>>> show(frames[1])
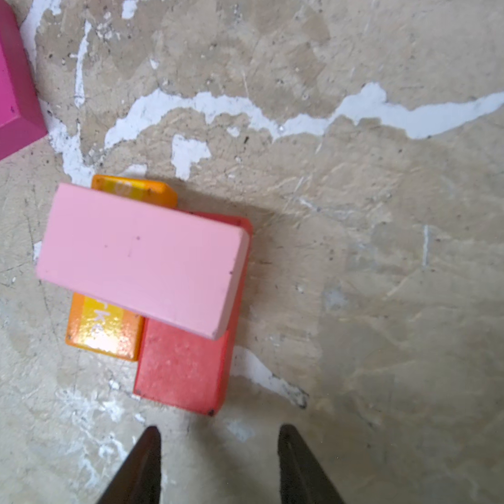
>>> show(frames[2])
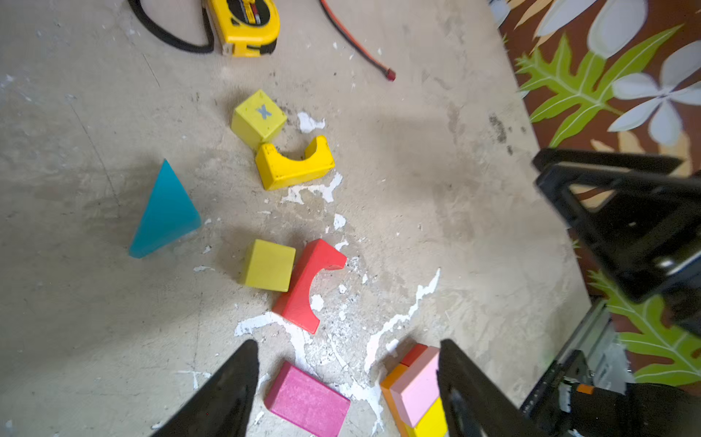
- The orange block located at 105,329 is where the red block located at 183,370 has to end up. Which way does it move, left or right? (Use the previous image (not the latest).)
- Left.
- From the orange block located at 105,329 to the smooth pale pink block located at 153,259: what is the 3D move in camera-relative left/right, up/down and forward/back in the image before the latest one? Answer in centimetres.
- Right by 2.0 centimeters, up by 2.2 centimeters, back by 1.8 centimeters.
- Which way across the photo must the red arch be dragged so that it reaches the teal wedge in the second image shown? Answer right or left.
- Left.
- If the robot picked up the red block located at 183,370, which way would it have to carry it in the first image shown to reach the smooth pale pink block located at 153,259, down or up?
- Up.
